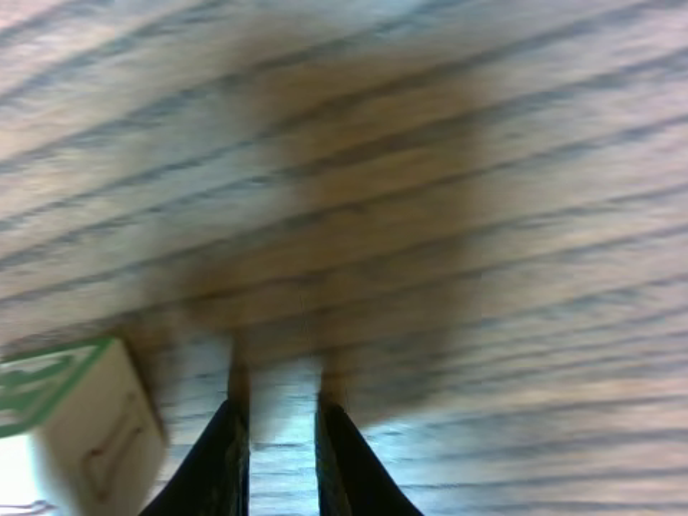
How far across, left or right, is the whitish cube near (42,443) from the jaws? Left by 1.5 inches
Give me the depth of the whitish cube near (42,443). 2.7 inches
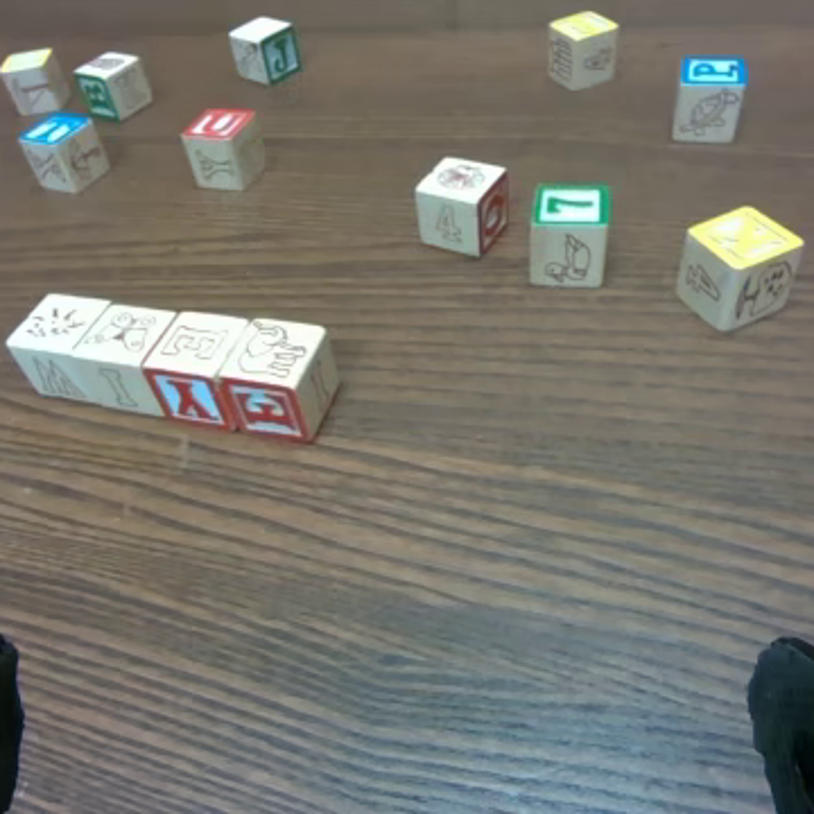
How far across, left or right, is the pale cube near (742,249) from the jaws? Right by 4.7 inches
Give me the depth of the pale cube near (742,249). 10.2 inches
